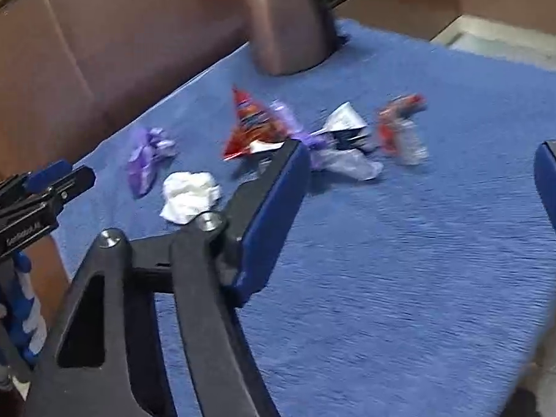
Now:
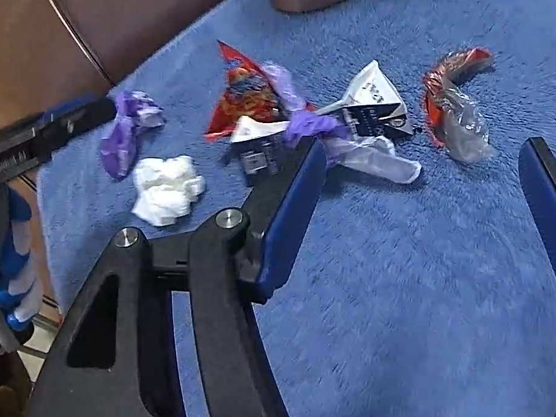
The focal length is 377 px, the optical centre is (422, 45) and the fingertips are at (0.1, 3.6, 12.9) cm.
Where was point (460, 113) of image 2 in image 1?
[406, 134]
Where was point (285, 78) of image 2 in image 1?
[287, 111]
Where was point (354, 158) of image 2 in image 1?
[334, 163]
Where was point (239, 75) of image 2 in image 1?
[248, 112]
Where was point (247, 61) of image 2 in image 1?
[255, 102]
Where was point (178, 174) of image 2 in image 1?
[202, 183]
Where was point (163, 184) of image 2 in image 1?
[189, 191]
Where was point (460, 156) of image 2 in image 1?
[406, 161]
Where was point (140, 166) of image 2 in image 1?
[168, 179]
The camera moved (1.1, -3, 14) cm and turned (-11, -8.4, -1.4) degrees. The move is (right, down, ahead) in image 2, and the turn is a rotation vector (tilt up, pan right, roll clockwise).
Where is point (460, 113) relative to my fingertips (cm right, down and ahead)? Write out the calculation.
Same point in image 1: (406, 134)
Lens distortion: small
With the camera's turn undone = (406, 134) rotated by (11, 8.4, 1.4) degrees = (460, 60)
Parallax in y = 60 − 113 = -53 px
Pixels from centre = 60 − 45 = 15 px
Depth = (focal length × move down − pixels from centre × move ahead) ÷ parallax = (377 × (-3) − 15 × 14) ÷ (-53) = (-1131 − 210) ÷ (-53) = -1341 ÷ (-53) = 25.3 cm
Right of the camera = (x − centre x) × depth ÷ focal length = (460 − 422) × 25.3 ÷ 377 = 2.6 cm
Down from the camera = (y − centre y) × depth ÷ focal length = (113 − 45) × 25.3 ÷ 377 = 4.6 cm
From the fingertips = (right, down, depth) − fingertips = (2.6, 4.6, 25.3) − (0.1, 3.6, 12.9) = (2.5, 1.0, 12.4) cm
Between the fingers? no
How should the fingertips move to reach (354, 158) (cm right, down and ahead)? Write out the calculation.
Same point in image 1: (334, 163)
Lens distortion: small
With the camera's turn undone = (334, 163) rotated by (11, 8.4, 1.4) degrees = (391, 84)
Parallax in y = 84 − 158 = -74 px
Pixels from centre = 84 − 45 = 39 px
Depth = (focal length × move down − pixels from centre × move ahead) ÷ parallax = (377 × (-3) − 39 × 14) ÷ (-74) = (-1131 − 546) ÷ (-74) = -1677 ÷ (-74) = 22.7 cm
Right of the camera ≈ -4.3 cm
Down from the camera ≈ 7.1 cm
From the fingertips = (right, down, depth) − fingertips = (-4.3, 7.1, 22.7) − (0.1, 3.6, 12.9) = (-4.4, 3.5, 9.8) cm
Between the fingers? no
